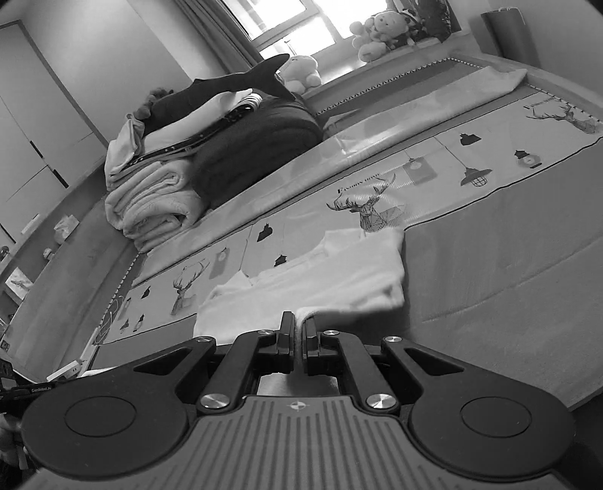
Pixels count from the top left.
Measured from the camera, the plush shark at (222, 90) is 1.07 m away.
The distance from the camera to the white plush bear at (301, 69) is 1.29 m.
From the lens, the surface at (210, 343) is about 0.09 m away.
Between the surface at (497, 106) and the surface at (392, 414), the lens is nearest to the surface at (392, 414).
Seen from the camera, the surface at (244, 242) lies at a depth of 0.84 m.
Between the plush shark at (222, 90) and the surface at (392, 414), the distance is 1.32 m.
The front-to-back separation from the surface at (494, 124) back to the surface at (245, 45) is 1.08 m.
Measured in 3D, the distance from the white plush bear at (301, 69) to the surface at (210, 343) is 1.58 m.
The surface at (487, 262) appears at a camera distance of 0.35 m.
